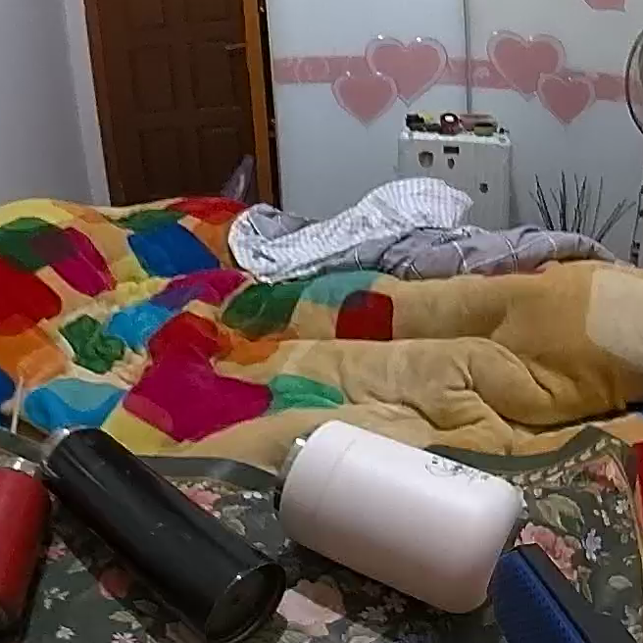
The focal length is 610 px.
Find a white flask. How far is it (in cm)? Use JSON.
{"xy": [423, 522], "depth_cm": 31.2}
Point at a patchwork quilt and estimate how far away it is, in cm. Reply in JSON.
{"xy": [118, 320], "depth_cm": 95.3}
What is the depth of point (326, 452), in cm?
35.8
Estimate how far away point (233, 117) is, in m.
2.665
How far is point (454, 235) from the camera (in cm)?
85.7
